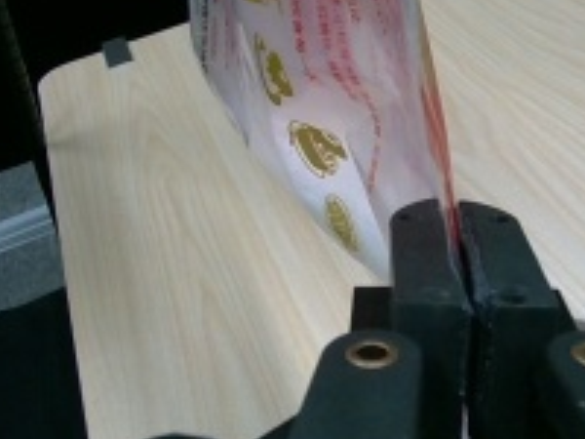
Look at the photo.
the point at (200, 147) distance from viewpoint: 43.5 cm
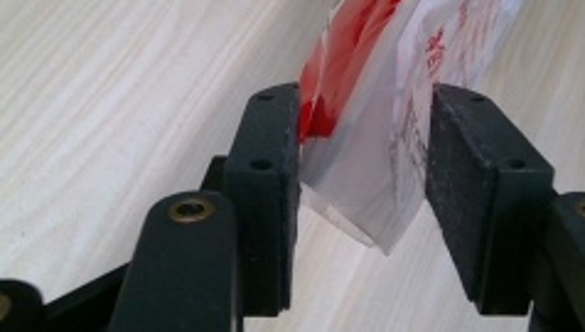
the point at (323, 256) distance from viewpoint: 26.8 cm
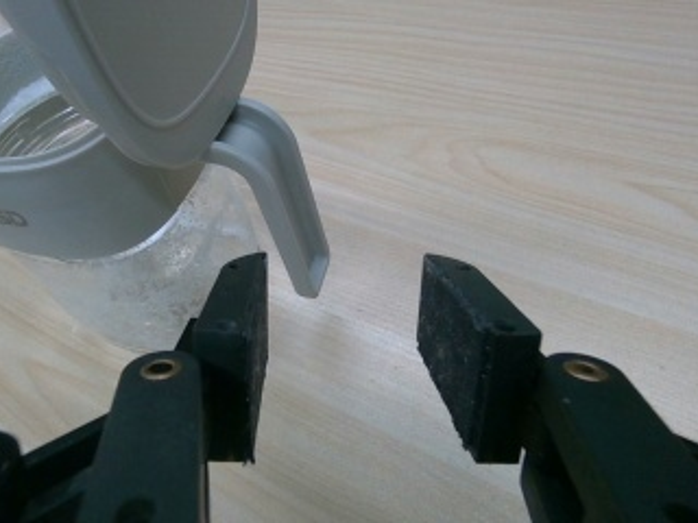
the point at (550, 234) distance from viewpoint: 21.2 cm
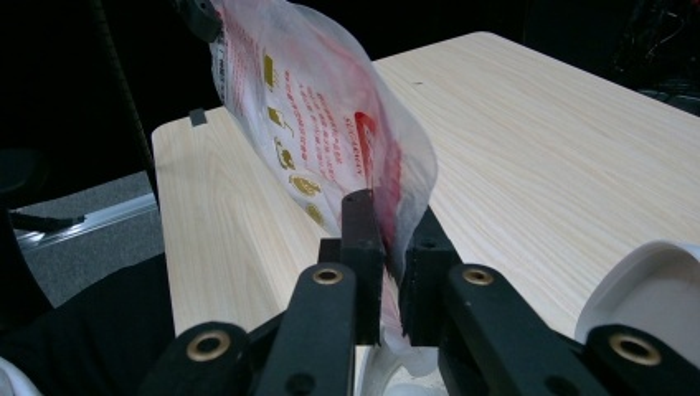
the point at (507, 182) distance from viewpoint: 36.8 cm
